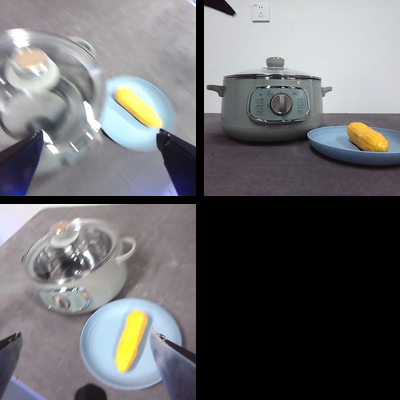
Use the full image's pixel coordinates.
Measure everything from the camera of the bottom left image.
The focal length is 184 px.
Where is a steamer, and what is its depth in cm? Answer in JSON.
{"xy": [77, 265], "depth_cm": 54.2}
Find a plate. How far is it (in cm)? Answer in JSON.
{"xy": [96, 343], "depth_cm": 41.1}
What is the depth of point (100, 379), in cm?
34.8
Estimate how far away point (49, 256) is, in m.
0.516
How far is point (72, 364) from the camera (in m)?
0.403
